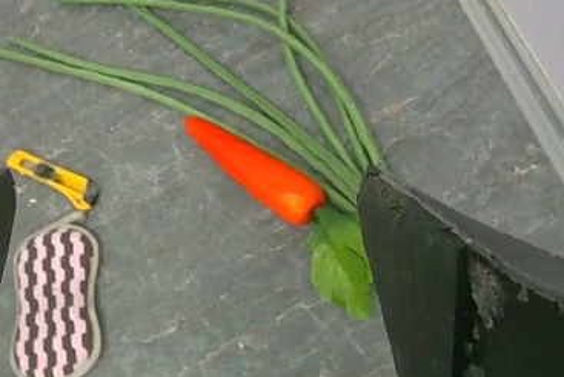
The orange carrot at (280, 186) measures 4 cm across.
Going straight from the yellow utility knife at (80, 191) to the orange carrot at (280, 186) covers 22 cm.
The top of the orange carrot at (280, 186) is 4 cm above the table.
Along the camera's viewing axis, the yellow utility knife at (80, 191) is 64 cm out.
